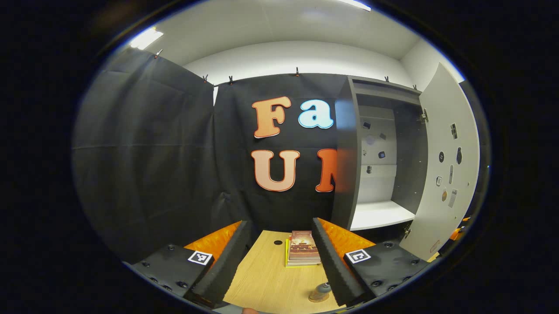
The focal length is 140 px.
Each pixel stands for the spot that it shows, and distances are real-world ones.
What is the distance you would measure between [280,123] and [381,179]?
782mm

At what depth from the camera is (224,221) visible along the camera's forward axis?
0.900 metres

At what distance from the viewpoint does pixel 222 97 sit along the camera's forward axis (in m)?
1.013

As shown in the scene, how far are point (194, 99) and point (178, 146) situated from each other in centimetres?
40.7

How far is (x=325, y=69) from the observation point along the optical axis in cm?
96.9

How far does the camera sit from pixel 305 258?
1.633 ft

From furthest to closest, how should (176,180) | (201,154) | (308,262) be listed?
(201,154), (176,180), (308,262)

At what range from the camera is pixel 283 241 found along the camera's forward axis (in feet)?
2.588

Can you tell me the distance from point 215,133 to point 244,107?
13.06 inches

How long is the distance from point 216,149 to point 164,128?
482 millimetres

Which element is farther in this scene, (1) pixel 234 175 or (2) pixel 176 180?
(1) pixel 234 175

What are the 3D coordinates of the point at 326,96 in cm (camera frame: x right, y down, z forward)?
(35.1, -51.8, 88.8)

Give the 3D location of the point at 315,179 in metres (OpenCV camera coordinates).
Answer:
(0.241, 0.155, 0.891)

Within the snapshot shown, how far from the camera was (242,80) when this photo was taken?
39.91 inches

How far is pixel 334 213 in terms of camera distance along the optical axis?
0.694 meters

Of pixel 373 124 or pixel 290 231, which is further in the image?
pixel 290 231

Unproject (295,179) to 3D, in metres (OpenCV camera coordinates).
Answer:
(0.113, 0.164, 0.920)

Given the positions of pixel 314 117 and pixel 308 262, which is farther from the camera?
pixel 314 117

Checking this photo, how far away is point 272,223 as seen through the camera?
96.9cm

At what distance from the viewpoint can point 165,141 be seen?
1.848ft

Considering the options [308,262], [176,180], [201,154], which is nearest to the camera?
[308,262]

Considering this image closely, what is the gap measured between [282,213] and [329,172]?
1.570 feet

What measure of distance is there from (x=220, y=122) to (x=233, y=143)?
224mm
